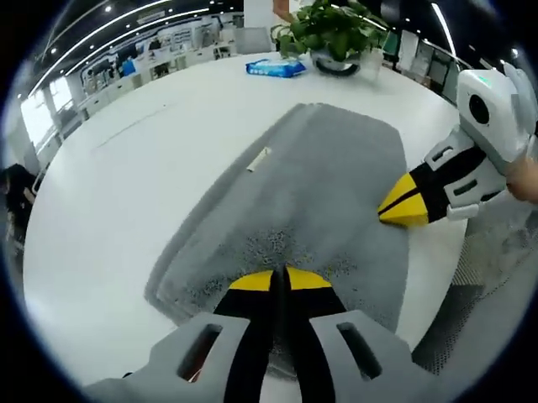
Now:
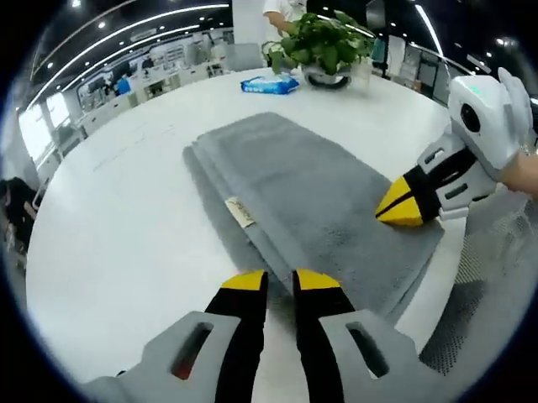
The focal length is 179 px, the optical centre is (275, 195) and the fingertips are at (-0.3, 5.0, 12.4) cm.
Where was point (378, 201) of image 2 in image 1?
[382, 198]
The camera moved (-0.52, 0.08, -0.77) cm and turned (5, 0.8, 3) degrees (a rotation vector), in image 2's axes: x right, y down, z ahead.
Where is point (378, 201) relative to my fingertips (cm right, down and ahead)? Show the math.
In image 1: (382, 198)
Lens distortion: too large to triangulate
Depth by eye ≈ 17.0 cm
Right of the camera ≈ 11.1 cm
Down from the camera ≈ 0.7 cm
Offset = (right, down, depth) - fingertips = (11.1, 0.7, 17.0) - (-0.3, 5.0, 12.4) = (11.4, -4.3, 4.6) cm
If I closed now, would that point be between the fingertips? no
